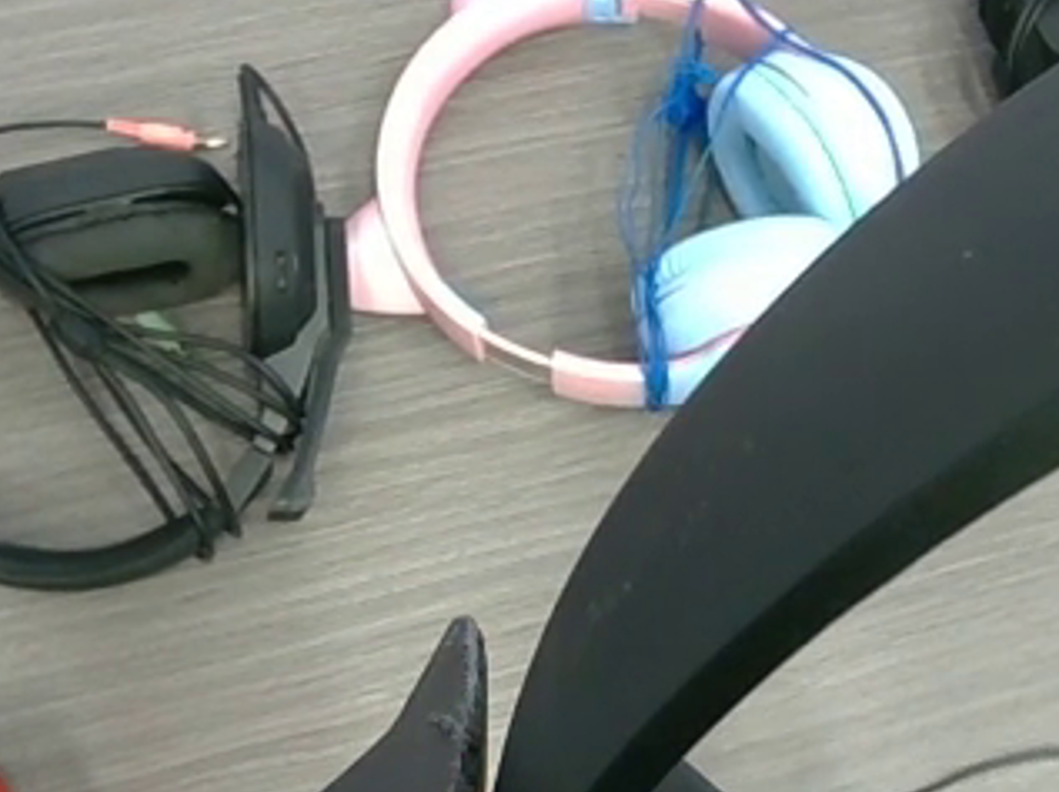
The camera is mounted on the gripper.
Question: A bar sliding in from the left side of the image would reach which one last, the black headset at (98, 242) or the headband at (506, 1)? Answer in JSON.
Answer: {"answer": "the headband"}

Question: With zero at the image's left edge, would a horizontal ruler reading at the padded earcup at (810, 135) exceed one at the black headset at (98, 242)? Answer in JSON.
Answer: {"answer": "yes"}

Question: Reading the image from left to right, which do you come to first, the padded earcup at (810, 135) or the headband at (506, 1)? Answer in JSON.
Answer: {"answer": "the headband"}

